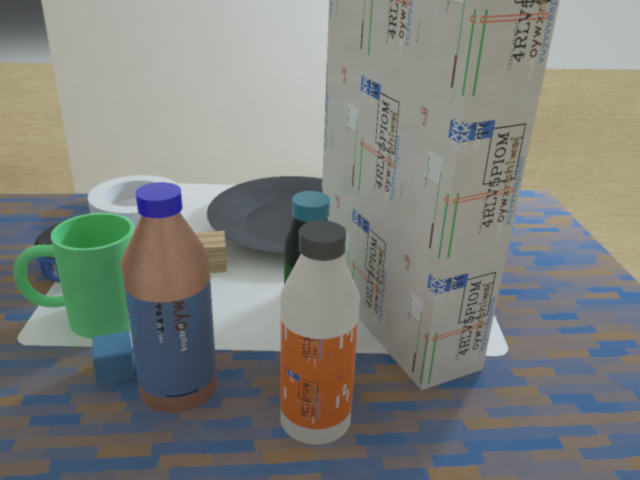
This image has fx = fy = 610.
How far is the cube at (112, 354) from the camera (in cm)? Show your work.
Real span ≈ 3.8 cm
Opposite edges: (109, 334), (116, 381)
Span in the image = √((116 - 109)² + (381 - 334)²) = 48 px
Distance from the camera = focal length · real span / span in the image = 610 · 3.8 / 48 = 48.3 cm
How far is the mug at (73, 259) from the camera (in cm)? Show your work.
Real span ≈ 9.9 cm
Opposite edges: (70, 328), (75, 217)
Span in the image = √((75 - 70)² + (328 - 217)²) = 111 px
Distance from the camera = focal length · real span / span in the image = 610 · 9.9 / 111 = 54.4 cm
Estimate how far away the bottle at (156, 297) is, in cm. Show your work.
Real span ≈ 5.8 cm
Opposite edges: (126, 300), (210, 293)
Span in the image = √((210 - 126)² + (300 - 293)²) = 84 px
Distance from the camera = focal length · real span / span in the image = 610 · 5.8 / 84 = 42.1 cm
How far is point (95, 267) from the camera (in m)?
0.507
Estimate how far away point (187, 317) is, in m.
0.431
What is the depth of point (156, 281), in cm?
41.0
